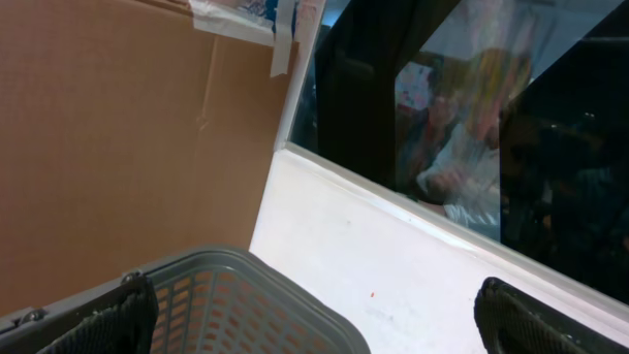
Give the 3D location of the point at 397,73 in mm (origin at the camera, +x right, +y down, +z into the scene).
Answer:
(168, -210, 683)

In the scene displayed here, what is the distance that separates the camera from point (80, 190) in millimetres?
487

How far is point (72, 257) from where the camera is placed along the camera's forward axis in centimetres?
52.1

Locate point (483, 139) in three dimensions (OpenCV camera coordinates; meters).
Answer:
(0.307, -0.067, 0.605)

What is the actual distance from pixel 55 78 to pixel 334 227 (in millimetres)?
552

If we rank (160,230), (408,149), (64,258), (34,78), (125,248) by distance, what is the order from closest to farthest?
(34,78)
(64,258)
(125,248)
(160,230)
(408,149)

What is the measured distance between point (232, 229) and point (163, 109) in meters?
0.364

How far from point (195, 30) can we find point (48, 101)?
230 millimetres

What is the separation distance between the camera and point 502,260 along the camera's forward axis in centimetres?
58.0

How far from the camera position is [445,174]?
0.648 m

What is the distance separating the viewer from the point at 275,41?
67.2 centimetres

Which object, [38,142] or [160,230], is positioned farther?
[160,230]

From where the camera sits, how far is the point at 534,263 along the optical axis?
57.2cm

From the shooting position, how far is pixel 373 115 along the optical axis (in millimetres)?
721

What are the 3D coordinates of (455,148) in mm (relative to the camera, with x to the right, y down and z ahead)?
(268, -55, 634)

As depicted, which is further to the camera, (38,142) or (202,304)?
(202,304)

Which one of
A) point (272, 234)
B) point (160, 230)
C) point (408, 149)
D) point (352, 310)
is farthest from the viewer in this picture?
point (272, 234)

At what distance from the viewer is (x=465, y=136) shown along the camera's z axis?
24.51 inches

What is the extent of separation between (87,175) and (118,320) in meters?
0.494

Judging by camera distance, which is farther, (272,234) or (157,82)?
(272,234)

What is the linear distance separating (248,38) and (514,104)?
48.6cm

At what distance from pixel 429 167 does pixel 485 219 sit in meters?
0.140

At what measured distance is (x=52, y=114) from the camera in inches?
16.58
